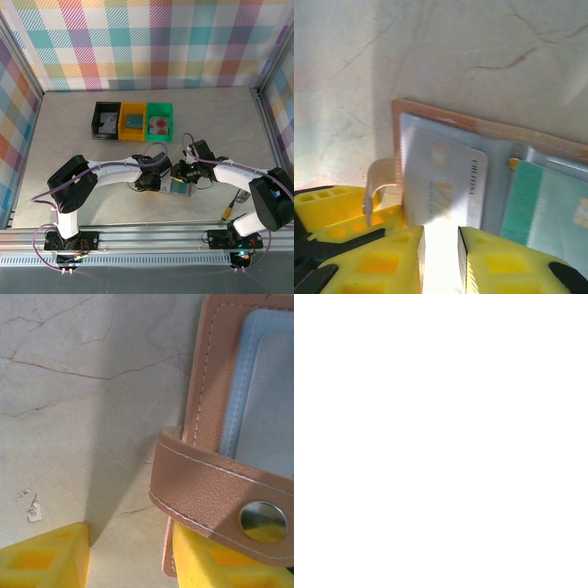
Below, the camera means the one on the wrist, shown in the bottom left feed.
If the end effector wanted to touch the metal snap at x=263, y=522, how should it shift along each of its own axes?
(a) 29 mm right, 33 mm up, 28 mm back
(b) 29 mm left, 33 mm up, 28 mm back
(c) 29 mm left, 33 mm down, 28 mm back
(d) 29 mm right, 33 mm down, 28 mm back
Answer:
(a) 29 mm right, 33 mm up, 28 mm back
